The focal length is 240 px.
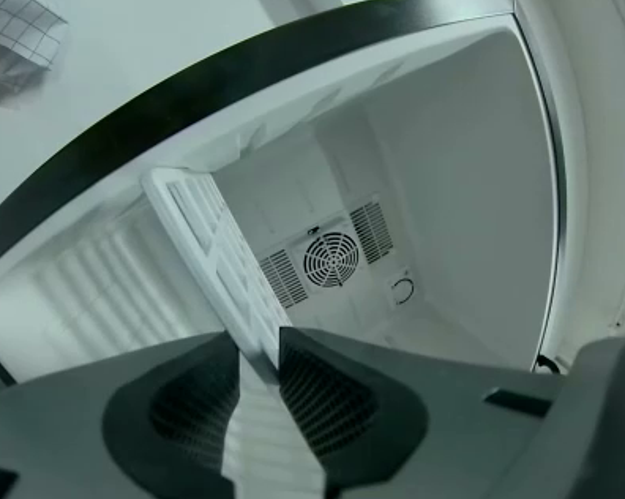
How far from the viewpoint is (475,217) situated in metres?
0.246

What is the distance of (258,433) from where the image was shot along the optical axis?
1.064 ft

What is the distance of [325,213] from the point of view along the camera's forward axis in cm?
32.8

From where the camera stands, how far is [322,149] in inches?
11.73

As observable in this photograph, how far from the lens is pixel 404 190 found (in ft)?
1.107

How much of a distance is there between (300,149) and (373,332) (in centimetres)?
32.3

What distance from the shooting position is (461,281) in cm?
32.3

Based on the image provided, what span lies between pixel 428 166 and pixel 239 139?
0.783 ft

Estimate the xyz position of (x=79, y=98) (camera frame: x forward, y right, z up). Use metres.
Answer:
(0.404, -0.674, 0.438)

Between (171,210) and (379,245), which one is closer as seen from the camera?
(171,210)

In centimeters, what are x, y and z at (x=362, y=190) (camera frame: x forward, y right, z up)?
(33.4, 7.1, 8.1)

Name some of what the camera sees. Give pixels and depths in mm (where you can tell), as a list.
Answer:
- fan grille (327, 259): 350 mm
- white shelf (223, 256)

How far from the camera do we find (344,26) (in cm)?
7.4

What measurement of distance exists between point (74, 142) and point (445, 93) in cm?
27.0

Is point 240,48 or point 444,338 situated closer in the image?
point 240,48

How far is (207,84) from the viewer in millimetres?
67

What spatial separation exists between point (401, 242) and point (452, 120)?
0.211 m

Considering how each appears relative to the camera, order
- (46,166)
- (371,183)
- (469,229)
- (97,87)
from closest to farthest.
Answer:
(46,166)
(469,229)
(371,183)
(97,87)
